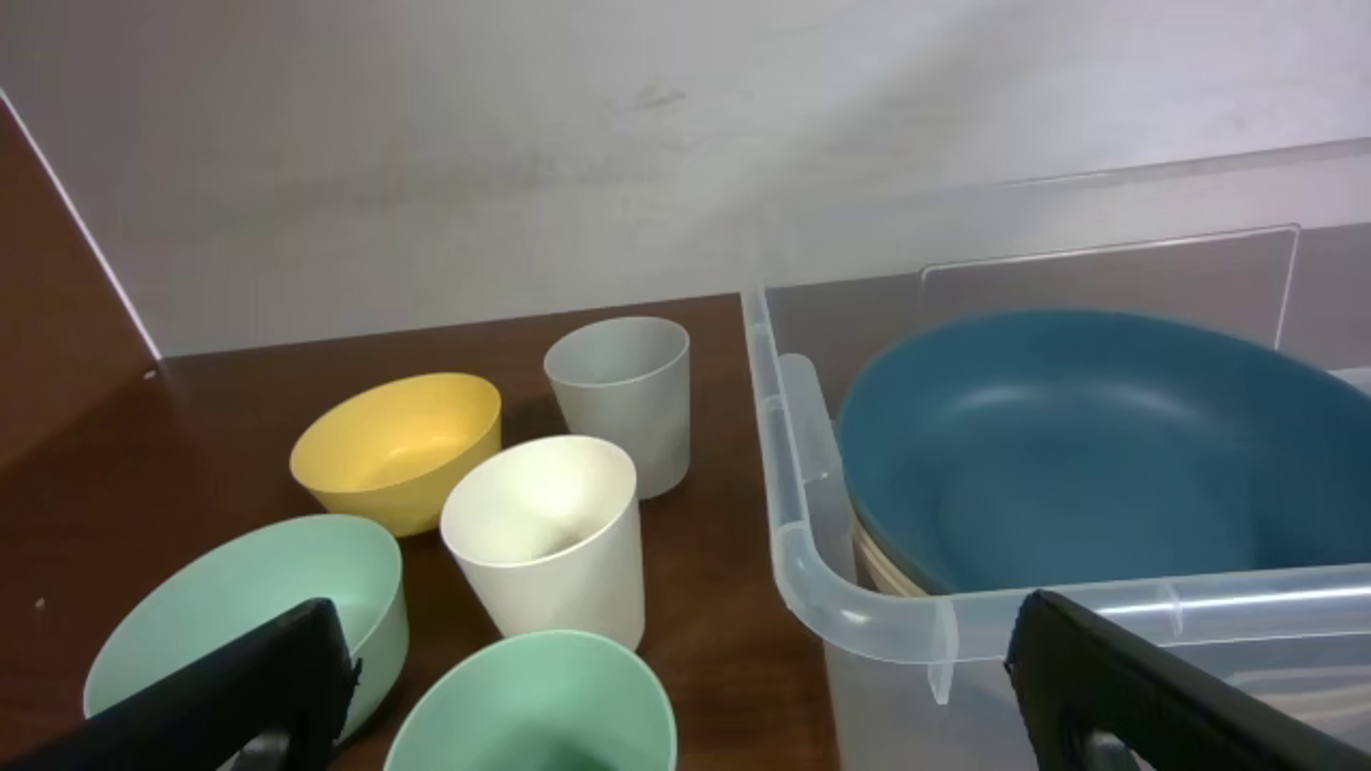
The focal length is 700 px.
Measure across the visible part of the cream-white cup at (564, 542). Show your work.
Real size ≈ 7.2 cm
Endpoints: (451, 548), (640, 539)
Apparent size = √((640 - 451)² + (548 - 539)²) = 189 px
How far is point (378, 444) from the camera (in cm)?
44.5
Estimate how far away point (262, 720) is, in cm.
7.6
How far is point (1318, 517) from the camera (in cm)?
26.2
